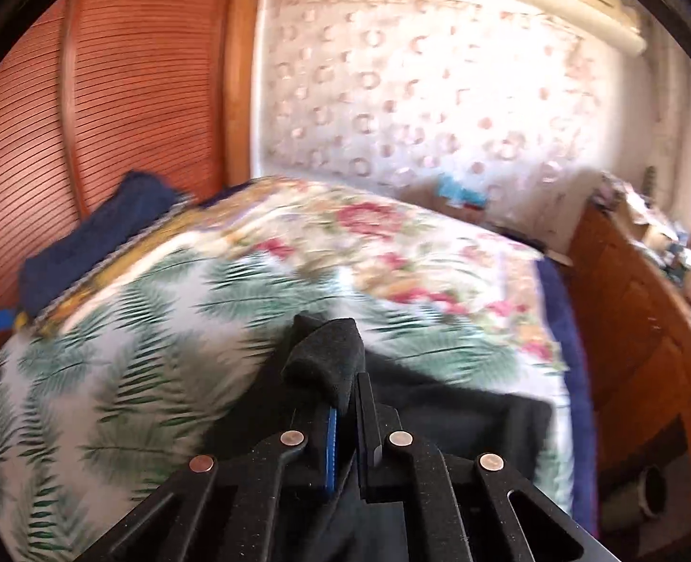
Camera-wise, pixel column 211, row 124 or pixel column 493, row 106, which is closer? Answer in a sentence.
It's pixel column 211, row 124.

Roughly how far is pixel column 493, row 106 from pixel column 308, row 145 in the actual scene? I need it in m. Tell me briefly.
Approximately 1.26 meters.

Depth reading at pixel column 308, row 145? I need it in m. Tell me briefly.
Roughly 1.96 meters.

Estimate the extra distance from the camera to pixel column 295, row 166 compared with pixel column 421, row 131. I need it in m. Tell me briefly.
Roughly 0.41 meters farther from the camera.

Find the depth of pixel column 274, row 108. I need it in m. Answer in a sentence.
Its depth is about 1.87 meters.

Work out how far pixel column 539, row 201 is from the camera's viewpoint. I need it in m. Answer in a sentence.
I'd estimate 1.58 meters.

